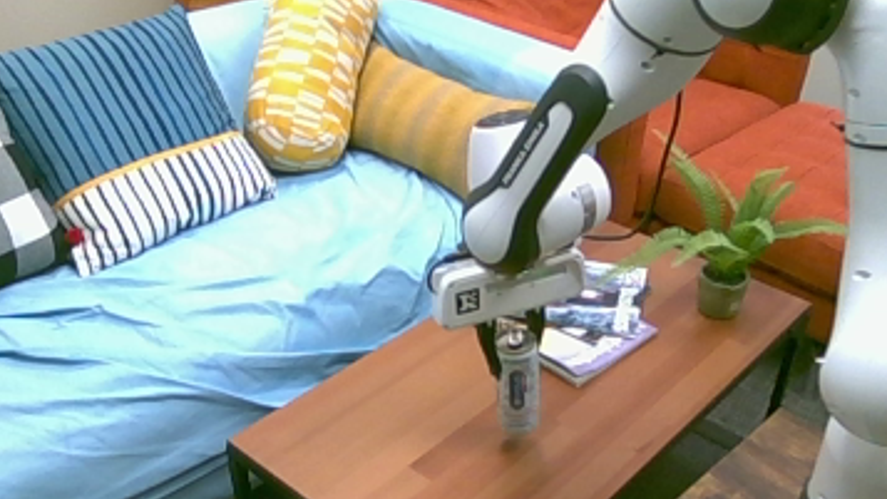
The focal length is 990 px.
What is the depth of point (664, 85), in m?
0.883
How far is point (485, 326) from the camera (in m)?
1.229
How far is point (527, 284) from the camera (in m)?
1.211
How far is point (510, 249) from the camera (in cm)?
100.3
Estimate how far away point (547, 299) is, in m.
1.233
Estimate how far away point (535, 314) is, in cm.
124.6
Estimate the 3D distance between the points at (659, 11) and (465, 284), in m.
0.435
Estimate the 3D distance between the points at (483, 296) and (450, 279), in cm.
5.2
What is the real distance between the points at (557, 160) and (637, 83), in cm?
10.1
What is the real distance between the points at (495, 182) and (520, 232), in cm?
5.6
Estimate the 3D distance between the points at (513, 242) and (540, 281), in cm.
22.7
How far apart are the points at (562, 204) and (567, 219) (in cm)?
1.7
